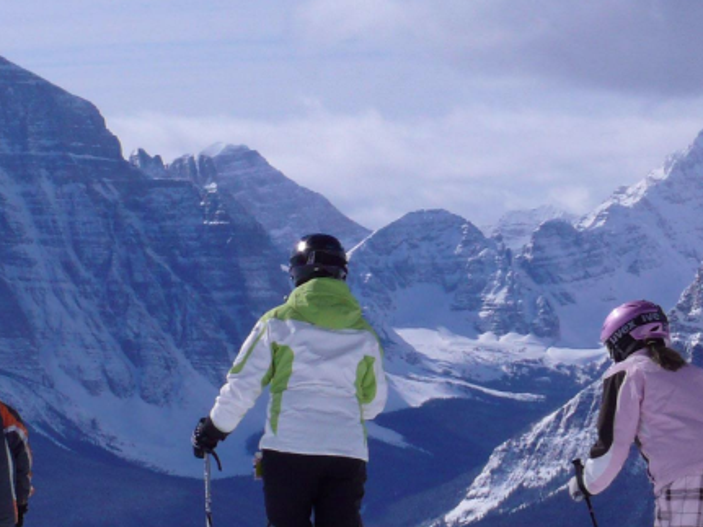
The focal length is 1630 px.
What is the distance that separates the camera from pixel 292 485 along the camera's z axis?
10443mm

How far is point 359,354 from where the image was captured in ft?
34.9

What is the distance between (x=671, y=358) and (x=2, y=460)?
697cm

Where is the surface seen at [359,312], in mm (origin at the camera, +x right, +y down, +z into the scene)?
(56, 330, 10975)

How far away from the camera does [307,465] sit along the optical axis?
34.3 feet

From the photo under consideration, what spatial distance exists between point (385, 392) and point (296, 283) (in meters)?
1.06

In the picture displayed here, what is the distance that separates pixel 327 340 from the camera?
10.5 metres

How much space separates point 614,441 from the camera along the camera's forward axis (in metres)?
10.5

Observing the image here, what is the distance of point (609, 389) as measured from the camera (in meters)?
10.9

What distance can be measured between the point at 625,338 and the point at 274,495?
8.51 feet

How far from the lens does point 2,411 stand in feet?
49.4

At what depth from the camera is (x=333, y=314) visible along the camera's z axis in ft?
34.6

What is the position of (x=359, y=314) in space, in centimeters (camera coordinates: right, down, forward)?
(5, 34, 1083)

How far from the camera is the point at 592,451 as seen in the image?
34.8ft

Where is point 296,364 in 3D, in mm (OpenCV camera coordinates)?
(-354, 650, 10496)
